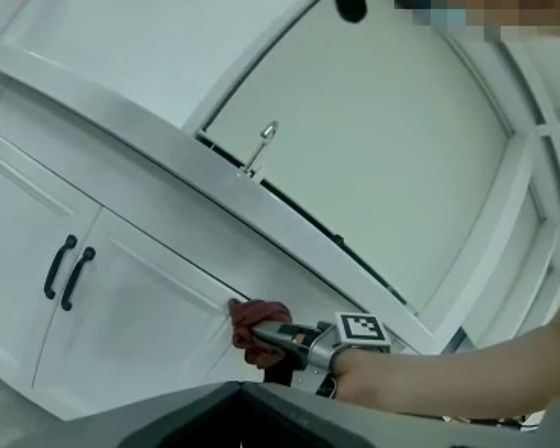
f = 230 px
From where the picture was taken, point [280, 290] is about 344 millimetres away.
The estimated depth of point [209, 342] from the camera is 322 millimetres.
Point [365, 364] lies at roughly 231 millimetres from the camera.
Between point [238, 75] and point [419, 221], the object deeper in the scene is point [419, 221].
From the viewpoint of this photo, point [203, 194] is 291 millimetres away.
Point [312, 107] lies at roughly 995 millimetres from the camera.
